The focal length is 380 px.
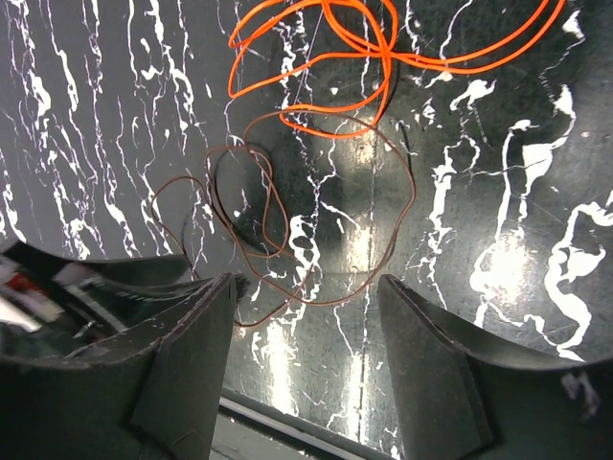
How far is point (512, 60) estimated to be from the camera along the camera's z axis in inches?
7.36

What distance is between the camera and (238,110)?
272 mm

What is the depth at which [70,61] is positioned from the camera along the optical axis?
33.9 cm

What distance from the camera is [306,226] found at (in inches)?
10.94

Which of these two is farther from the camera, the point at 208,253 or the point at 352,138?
the point at 208,253

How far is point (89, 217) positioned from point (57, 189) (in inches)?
2.15

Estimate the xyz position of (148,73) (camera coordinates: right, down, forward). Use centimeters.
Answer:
(-13.0, -13.0, 30.0)

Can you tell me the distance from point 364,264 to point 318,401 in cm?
14.7

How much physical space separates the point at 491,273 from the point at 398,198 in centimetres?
7.2

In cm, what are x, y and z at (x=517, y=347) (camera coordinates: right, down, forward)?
(4.5, 2.4, 8.0)

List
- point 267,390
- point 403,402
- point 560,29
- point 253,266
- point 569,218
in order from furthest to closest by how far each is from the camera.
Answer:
point 267,390, point 253,266, point 569,218, point 560,29, point 403,402

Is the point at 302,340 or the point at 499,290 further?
the point at 302,340

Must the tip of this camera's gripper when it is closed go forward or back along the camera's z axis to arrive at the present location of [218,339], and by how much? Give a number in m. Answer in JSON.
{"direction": "back", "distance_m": 0.028}

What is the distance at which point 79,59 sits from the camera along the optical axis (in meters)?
0.332

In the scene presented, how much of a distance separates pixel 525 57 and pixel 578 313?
0.143m

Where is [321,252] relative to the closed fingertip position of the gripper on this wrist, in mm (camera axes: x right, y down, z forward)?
(10, -6, 130)

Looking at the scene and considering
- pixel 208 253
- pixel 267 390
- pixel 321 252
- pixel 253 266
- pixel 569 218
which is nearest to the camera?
pixel 569 218

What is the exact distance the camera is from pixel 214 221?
1.050 feet

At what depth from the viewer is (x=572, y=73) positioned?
0.178m

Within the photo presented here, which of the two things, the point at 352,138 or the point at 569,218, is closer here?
the point at 569,218

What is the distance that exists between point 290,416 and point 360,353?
12.0 centimetres

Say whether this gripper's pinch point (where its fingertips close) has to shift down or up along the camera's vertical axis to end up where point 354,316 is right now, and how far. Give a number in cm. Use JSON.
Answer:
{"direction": "down", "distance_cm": 4.3}

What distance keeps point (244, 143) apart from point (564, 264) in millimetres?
220

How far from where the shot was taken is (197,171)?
1.016ft

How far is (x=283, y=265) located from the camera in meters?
0.300

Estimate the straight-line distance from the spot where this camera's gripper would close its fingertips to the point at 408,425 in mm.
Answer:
63

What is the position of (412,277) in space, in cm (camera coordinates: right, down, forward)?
(6.8, 2.9, 25.1)
